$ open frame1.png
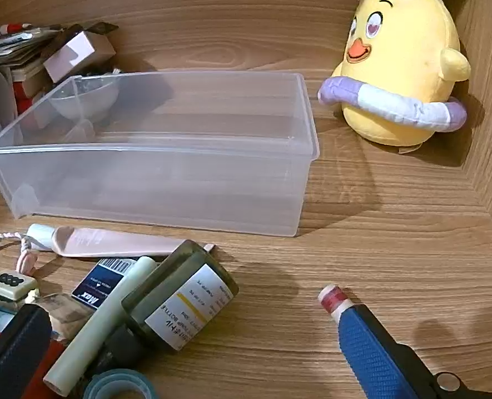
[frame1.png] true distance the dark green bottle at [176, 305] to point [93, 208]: 139 mm
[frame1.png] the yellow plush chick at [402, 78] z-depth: 279 mm
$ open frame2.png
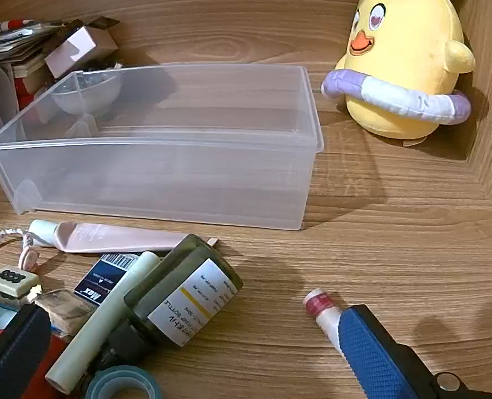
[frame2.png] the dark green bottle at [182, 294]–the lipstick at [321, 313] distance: 82 mm
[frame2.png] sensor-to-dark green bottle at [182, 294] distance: 158 mm
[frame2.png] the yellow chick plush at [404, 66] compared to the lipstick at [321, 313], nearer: The lipstick
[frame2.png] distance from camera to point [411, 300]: 202 mm
